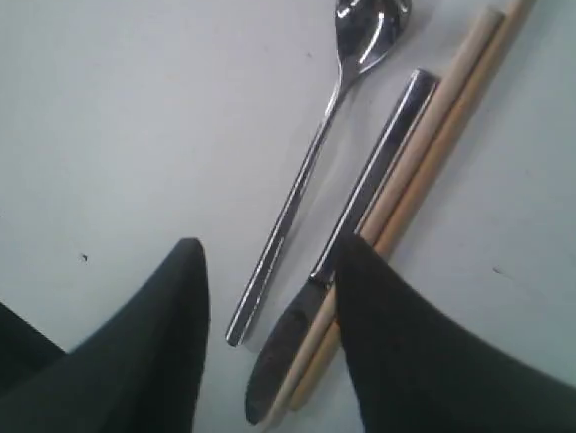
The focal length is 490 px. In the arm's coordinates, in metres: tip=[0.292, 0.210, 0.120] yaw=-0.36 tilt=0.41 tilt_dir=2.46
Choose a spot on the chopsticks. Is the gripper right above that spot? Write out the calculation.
Chopsticks: at (447, 125)
Spot straight below the gripper: (353, 187)
Gap right in the image ~ 0.038 m
Gap up in the image ~ 0.032 m
Image right, in the arm's axes = (cos(yaw), sin(yaw)) = (cos(-0.36), sin(-0.36)) = (0.936, -0.352)
Image up, in the arm's axes = (-sin(yaw), cos(yaw)) = (0.352, 0.936)
Move = gap right * image right + gap up * image up = 0.038 * (0.936, -0.352) + 0.032 * (0.352, 0.936) = (0.047, 0.017) m
New position = tip + move = (0.292, 0.210) + (0.047, 0.017) = (0.339, 0.227) m
Length of the move = sqrt(0.047**2 + 0.017**2) = 0.050 m
Lined up (within 0.02 m)? 0.050 >= 0.02, so no
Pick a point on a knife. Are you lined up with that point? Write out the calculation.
Knife: at (370, 184)
Spot straight below the gripper: (353, 187)
Gap right in the image ~ 0.007 m
Gap up in the image ~ 0.003 m
Image right, in the arm's axes = (cos(yaw), sin(yaw)) = (cos(-0.36), sin(-0.36)) = (0.936, -0.352)
Image up, in the arm's axes = (-sin(yaw), cos(yaw)) = (0.352, 0.936)
Move = gap right * image right + gap up * image up = 0.007 * (0.936, -0.352) + 0.003 * (0.352, 0.936) = (0.008, 0.000) m
New position = tip + move = (0.292, 0.210) + (0.008, 0.000) = (0.300, 0.210) m
Length of the move = sqrt(0.008**2 + 0.000**2) = 0.008 m
Lined up (within 0.02 m)? 0.008 < 0.02, so yes
